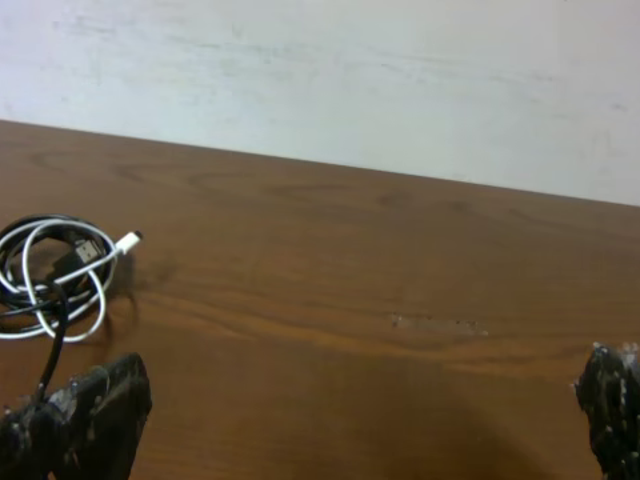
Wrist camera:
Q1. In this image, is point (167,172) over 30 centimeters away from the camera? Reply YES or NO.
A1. YES

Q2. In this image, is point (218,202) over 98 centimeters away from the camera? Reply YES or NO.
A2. NO

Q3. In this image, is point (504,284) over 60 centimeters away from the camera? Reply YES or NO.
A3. NO

